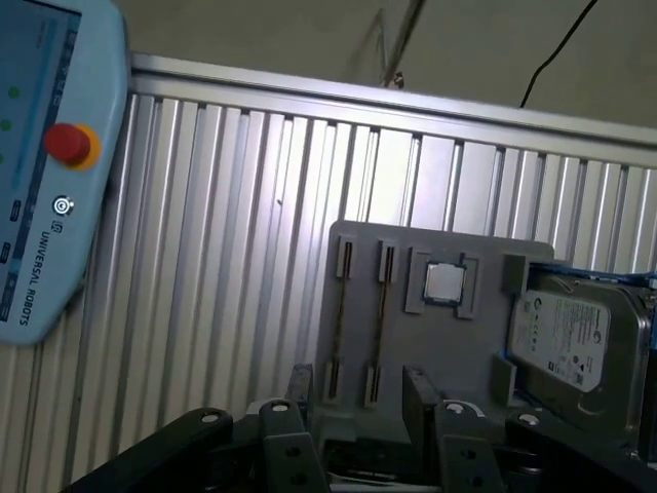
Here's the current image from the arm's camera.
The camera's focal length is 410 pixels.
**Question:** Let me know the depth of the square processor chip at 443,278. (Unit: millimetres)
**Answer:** I'd estimate 353 millimetres.

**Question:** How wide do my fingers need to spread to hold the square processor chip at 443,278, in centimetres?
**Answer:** It measures about 3.4 centimetres.

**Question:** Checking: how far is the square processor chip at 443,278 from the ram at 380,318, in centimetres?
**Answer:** Estimated: 6.6 centimetres.

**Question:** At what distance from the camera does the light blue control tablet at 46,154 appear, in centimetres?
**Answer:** Estimated at 32.8 centimetres.

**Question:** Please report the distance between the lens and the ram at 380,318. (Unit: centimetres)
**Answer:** Roughly 36.2 centimetres.

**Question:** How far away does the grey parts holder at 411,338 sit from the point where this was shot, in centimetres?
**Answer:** Roughly 36.5 centimetres.

